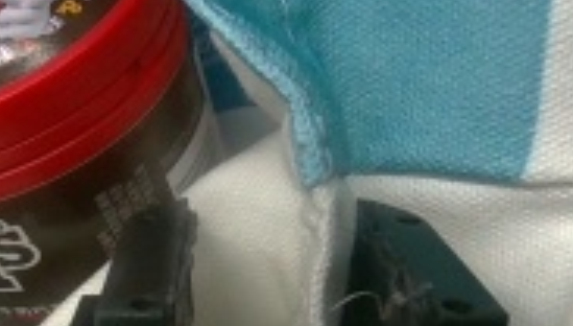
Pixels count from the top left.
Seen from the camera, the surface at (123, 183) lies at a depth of 4.1 inches.
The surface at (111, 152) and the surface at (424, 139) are 1.8 inches apart.
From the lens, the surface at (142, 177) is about 4.1 inches away.
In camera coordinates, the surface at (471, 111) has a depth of 4.2 inches.
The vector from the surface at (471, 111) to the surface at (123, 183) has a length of 2.1 inches.
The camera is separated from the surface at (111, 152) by 3.9 inches.
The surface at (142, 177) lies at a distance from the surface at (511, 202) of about 2.2 inches.
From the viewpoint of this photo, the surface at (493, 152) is 4.2 inches away.
